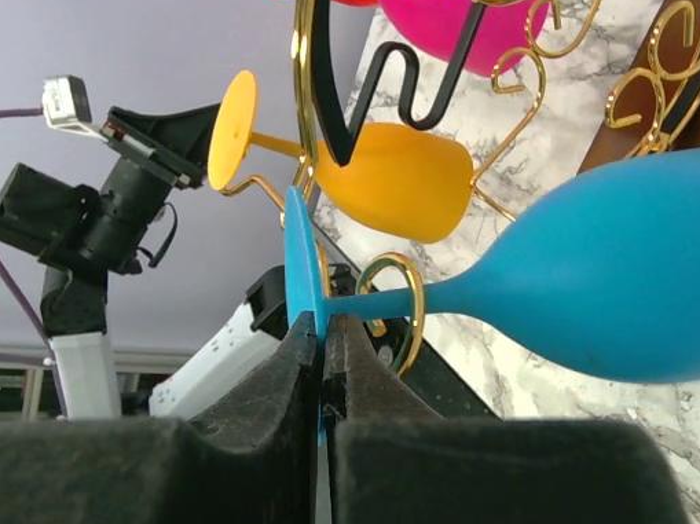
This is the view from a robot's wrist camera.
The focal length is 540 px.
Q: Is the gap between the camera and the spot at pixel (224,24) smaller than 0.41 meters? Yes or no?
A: no
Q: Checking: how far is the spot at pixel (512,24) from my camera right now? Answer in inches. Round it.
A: 13 inches
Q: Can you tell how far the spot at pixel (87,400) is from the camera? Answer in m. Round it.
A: 0.59 meters
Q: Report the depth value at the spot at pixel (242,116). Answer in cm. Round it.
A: 32 centimeters
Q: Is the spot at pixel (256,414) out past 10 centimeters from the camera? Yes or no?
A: no
